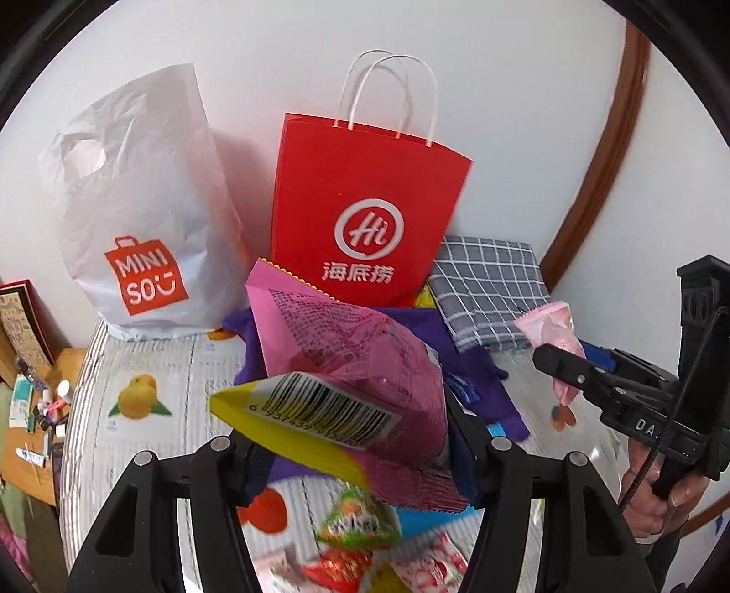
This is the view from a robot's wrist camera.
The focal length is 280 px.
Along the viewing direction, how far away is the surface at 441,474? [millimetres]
89 mm
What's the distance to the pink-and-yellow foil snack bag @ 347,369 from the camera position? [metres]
0.073 m
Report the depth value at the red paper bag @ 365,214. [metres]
0.308 m
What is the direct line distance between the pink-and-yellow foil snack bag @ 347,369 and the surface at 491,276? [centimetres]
52.8 cm
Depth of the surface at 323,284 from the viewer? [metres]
0.371 m
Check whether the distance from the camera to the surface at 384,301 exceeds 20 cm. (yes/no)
yes
